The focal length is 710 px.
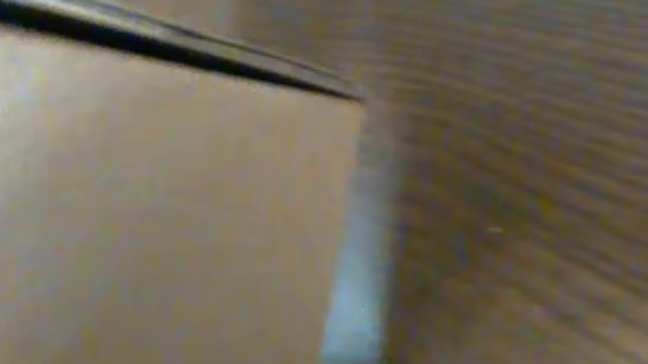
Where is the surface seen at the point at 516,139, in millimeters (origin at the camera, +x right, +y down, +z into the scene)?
(49, -11, 173)

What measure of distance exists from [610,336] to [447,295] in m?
0.049

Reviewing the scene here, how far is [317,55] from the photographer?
242 millimetres

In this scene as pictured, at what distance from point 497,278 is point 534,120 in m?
0.041

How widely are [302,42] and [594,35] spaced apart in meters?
0.119

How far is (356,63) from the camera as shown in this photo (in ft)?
0.738

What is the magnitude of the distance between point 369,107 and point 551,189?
7.2 cm

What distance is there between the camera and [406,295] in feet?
0.666

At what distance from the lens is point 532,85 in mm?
170

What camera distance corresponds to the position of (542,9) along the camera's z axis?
168mm

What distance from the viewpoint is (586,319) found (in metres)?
0.157

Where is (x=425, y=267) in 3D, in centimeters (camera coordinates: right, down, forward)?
(2.9, 2.4, 19.8)

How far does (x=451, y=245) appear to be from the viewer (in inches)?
7.47

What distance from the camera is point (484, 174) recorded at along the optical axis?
0.181 metres
